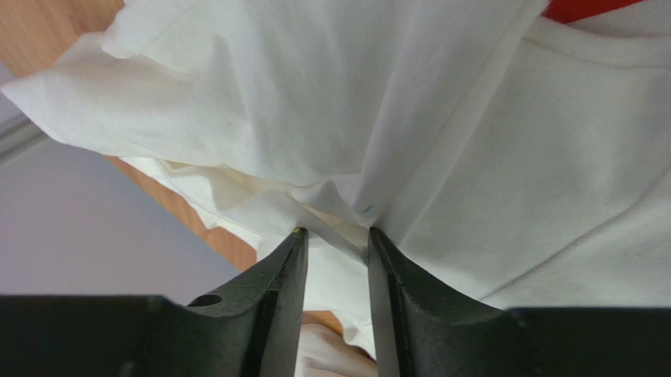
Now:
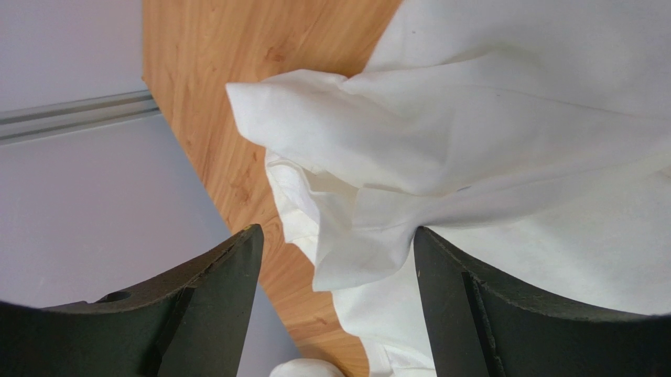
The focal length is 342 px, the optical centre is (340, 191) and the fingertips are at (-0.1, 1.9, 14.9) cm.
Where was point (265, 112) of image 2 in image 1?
[52, 111]
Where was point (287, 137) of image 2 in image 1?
[90, 136]
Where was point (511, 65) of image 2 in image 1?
out of view
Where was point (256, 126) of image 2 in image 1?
[58, 129]
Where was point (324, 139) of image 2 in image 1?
[121, 127]
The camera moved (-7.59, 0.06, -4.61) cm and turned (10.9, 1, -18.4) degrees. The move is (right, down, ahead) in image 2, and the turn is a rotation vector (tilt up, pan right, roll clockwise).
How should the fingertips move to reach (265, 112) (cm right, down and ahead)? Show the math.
In image 1: (52, 111)
Lens distortion: small
Without the rotation = (52, 111) rotated by (-10.9, -1, 18.4) degrees = (85, 92)
Shift in x = 85 - 265 = -180 px
Pixels from centre = 85 - 340 = -255 px
Depth = (focal length × move right - pixels from centre × move ahead) / shift = (342 × (-7.59) - (-255) × (-4.61)) / (-180) = (-2595.78 - 1175.55) / (-180) = -3771.33 / (-180) = 21.0 cm
Right of the camera = (x - centre x) × depth / focal length = (265 - 340) × 21.0 / 342 = -4.6 cm
Down from the camera = (y - centre y) × depth / focal length = (112 - 191) × 21.0 / 342 = -4.9 cm
From the fingertips = (right, down, depth) - fingertips = (-4.6, -4.9, 21.0) - (-0.1, 1.9, 14.9) = (-4.5, -6.8, 6.1) cm
Between the fingers? no
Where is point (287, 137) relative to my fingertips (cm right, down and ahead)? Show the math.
In image 1: (90, 136)
Lens distortion: small
Without the rotation = (90, 136) rotated by (-10.9, -1, 18.4) degrees = (109, 125)
Shift in x = 109 - 287 = -178 px
Pixels from centre = 109 - 340 = -231 px
Depth = (focal length × move right - pixels from centre × move ahead) / shift = (342 × (-7.59) - (-231) × (-4.61)) / (-178) = (-2595.78 - 1064.91) / (-178) = -3660.69 / (-178) = 20.6 cm
Right of the camera = (x - centre x) × depth / focal length = (287 - 340) × 20.6 / 342 = -3.2 cm
Down from the camera = (y - centre y) × depth / focal length = (137 - 191) × 20.6 / 342 = -3.3 cm
From the fingertips = (right, down, depth) - fingertips = (-3.2, -3.3, 20.6) - (-0.1, 1.9, 14.9) = (-3.1, -5.2, 5.7) cm
Between the fingers? no
